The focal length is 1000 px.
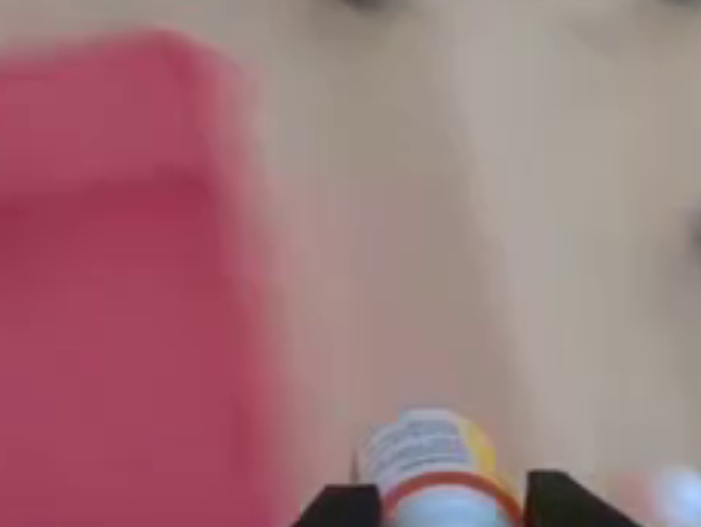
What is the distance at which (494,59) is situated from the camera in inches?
13.65

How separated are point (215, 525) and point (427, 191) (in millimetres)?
127

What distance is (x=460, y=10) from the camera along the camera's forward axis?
352 millimetres

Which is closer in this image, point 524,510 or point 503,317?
point 524,510

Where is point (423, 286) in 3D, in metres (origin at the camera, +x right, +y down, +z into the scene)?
(0.024, 0.008, 0.321)

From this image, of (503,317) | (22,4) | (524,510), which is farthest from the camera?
(22,4)

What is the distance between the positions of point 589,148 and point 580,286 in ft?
0.159

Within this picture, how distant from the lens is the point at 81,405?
30.8 cm

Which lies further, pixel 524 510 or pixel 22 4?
pixel 22 4

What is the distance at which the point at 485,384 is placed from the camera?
0.312 metres

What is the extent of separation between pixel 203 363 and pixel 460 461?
8.33 inches

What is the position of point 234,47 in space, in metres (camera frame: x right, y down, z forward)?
(-0.040, -0.073, 0.347)

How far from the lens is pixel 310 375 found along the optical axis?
312mm

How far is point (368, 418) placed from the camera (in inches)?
12.12

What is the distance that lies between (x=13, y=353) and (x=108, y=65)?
0.103 meters

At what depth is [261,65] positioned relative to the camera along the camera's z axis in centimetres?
34.5

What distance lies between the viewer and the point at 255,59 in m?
0.345

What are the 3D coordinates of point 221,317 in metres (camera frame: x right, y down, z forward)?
(-0.041, 0.018, 0.317)

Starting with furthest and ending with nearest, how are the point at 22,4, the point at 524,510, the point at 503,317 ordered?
the point at 22,4, the point at 503,317, the point at 524,510

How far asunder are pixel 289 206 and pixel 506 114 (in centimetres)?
8.0

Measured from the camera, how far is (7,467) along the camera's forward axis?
30.1cm

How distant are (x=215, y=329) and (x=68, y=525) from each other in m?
0.075

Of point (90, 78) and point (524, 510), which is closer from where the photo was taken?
point (524, 510)
